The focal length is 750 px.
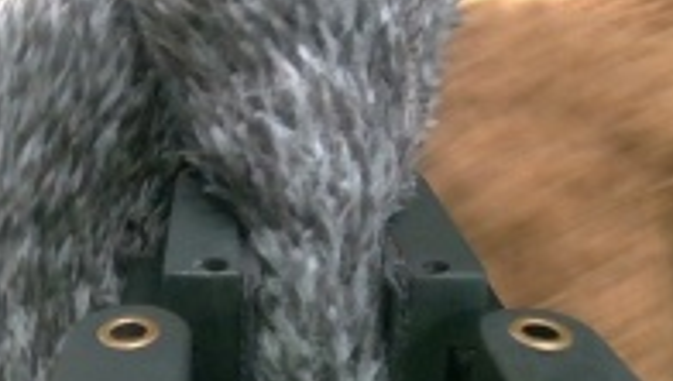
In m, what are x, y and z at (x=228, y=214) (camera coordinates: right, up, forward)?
(-0.013, -0.003, 0.089)

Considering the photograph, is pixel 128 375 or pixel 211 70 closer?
pixel 128 375

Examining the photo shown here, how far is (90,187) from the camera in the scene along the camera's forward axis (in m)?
0.103

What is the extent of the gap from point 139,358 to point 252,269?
0.020m

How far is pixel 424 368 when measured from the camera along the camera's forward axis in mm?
81

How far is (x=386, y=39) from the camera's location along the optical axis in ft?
0.297

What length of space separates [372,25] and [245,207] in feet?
0.085

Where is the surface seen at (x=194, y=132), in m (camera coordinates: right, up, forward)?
(-0.018, 0.007, 0.091)

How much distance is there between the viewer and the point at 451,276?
3.15 inches

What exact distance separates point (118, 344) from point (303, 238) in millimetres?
24

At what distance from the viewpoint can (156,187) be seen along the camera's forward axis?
0.357 ft

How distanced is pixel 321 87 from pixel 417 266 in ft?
0.075

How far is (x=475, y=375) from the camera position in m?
0.073

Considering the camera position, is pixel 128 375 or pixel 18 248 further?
pixel 18 248

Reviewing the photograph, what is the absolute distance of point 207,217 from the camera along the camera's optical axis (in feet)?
0.290

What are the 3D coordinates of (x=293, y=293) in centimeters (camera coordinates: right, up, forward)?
(-0.5, -1.1, 8.1)

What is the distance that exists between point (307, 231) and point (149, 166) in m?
0.035

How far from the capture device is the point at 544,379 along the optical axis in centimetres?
6.8

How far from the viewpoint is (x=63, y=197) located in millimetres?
102

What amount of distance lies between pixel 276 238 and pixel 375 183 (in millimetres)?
13
